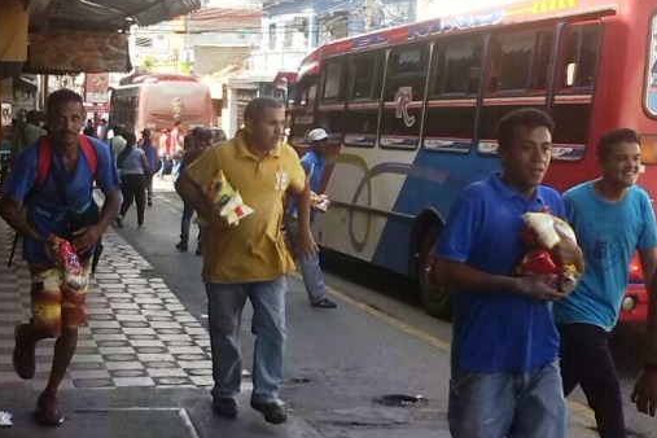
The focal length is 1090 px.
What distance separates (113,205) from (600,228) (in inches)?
99.7

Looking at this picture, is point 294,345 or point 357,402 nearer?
point 357,402

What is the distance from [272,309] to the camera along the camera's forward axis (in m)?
6.06

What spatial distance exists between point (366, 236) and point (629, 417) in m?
5.65

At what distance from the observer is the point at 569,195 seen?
16.7ft

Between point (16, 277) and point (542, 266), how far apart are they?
324 inches

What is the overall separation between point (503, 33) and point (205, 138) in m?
4.95

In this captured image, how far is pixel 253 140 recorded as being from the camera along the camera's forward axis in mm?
6049

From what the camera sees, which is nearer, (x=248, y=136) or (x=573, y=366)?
(x=573, y=366)

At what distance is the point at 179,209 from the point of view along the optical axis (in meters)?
22.4

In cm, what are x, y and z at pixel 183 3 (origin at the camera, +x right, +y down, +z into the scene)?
(-173, -258, 1295)

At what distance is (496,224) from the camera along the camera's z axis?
12.9ft

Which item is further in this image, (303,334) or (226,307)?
(303,334)

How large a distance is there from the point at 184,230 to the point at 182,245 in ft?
0.72

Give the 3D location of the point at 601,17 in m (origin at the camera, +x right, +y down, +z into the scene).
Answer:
(2.09, -1.54, 8.29)

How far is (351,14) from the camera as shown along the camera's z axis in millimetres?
39050

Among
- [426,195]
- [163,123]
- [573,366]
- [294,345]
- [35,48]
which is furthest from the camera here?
[163,123]

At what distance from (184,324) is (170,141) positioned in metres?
23.9

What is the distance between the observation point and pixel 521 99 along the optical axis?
930 centimetres

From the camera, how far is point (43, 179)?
5667 millimetres

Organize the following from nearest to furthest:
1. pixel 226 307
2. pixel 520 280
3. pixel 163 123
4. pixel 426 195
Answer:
pixel 520 280 → pixel 226 307 → pixel 426 195 → pixel 163 123

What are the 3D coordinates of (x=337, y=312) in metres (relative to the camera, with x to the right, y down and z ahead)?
(0.08, 0.87, 10.10)

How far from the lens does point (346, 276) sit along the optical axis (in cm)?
1343
